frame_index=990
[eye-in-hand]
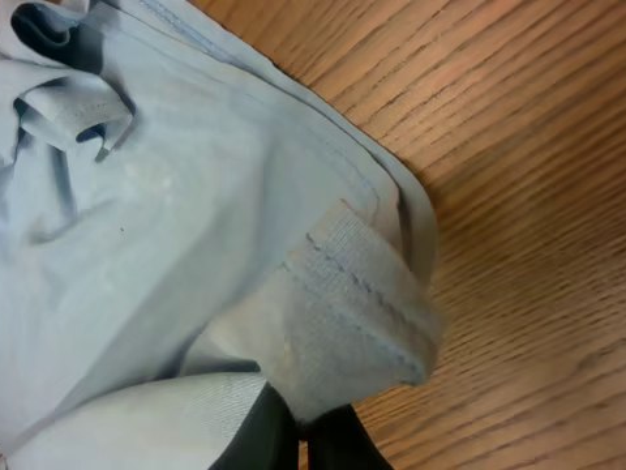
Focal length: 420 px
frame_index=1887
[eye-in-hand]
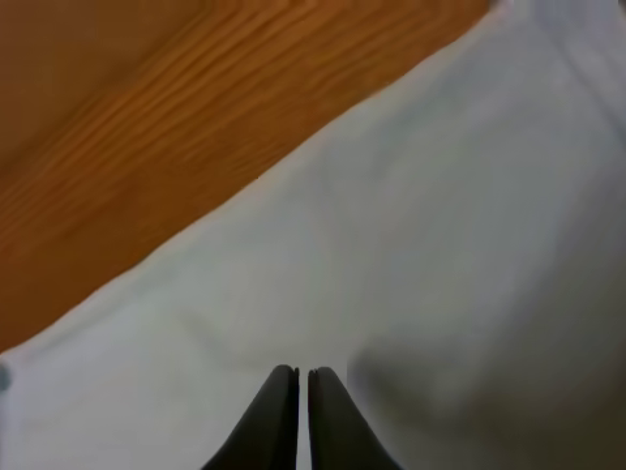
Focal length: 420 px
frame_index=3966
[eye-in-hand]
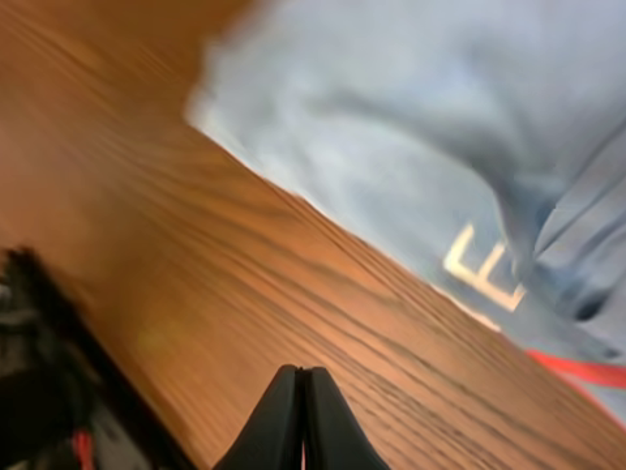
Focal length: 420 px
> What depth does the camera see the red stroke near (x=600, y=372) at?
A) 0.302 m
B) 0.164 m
B)
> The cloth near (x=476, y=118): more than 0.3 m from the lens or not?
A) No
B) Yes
A)
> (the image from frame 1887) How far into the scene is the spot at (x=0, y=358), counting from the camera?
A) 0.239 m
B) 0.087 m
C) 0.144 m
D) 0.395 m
A)
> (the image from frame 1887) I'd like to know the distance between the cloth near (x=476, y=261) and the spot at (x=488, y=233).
0.009 m
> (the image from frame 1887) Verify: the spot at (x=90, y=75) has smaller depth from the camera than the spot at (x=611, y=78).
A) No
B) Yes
A)
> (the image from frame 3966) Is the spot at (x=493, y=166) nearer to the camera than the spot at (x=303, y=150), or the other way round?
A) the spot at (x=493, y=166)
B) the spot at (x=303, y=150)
A)
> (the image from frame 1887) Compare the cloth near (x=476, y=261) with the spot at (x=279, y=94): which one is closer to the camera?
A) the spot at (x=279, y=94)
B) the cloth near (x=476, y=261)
B)
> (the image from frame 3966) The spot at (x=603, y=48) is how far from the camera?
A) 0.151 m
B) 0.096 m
A)
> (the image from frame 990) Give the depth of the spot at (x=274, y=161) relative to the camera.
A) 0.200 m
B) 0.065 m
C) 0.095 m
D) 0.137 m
A)
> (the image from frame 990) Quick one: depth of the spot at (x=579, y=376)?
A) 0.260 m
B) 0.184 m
B)
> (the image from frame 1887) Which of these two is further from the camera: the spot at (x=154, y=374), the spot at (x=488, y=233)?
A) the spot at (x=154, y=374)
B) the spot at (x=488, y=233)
A)
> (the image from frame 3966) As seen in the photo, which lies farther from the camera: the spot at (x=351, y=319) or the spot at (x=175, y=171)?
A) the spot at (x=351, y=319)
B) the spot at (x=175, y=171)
B)
